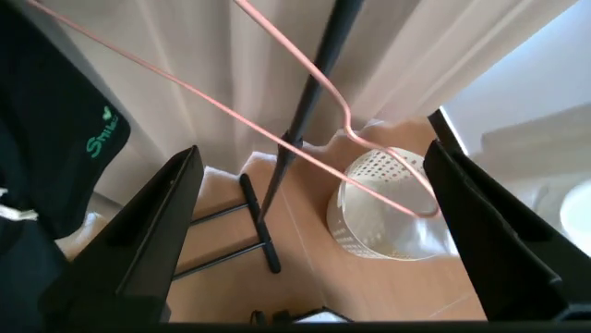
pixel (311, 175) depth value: 1.3 m.
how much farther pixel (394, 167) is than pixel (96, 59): 0.8 m.
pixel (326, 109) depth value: 1.0 m.
